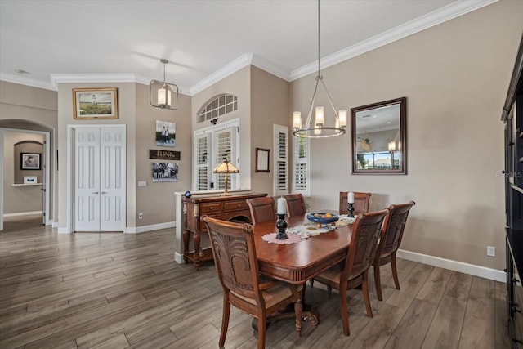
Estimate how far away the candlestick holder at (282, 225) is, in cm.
200.8
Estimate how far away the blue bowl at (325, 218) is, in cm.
245.3
